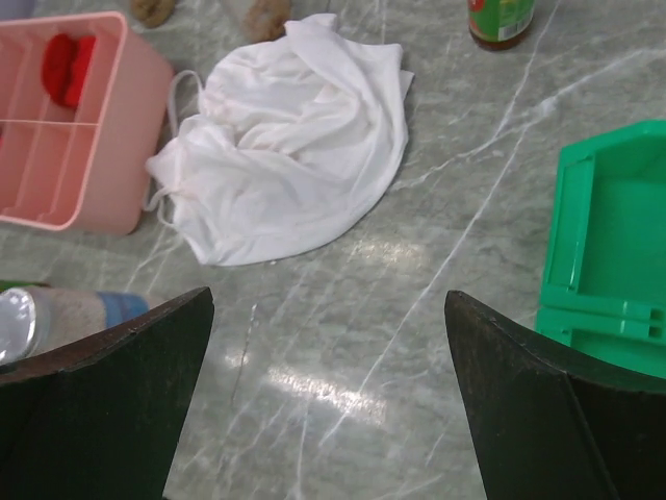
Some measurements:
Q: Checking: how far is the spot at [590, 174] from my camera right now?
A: 0.282 m
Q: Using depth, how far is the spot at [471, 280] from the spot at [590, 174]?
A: 0.117 m
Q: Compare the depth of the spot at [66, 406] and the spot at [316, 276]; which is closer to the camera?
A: The spot at [66, 406]
